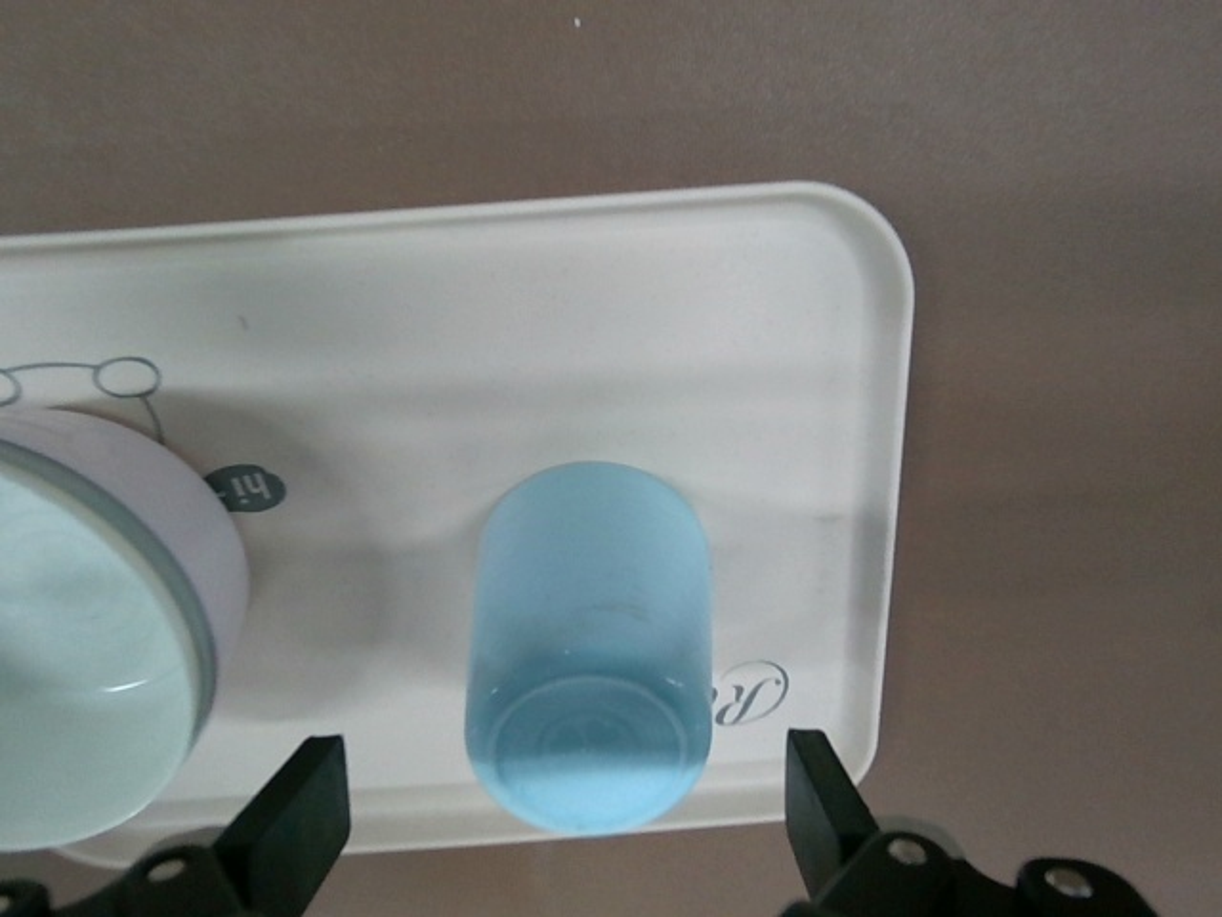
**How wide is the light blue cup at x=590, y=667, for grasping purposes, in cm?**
approx. 6 cm

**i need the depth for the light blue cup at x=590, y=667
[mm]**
approx. 158 mm

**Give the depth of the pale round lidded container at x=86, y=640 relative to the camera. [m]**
approx. 0.23 m

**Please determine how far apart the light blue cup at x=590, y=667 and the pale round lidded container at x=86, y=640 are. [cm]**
approx. 17 cm

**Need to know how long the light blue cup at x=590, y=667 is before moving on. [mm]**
approx. 102 mm

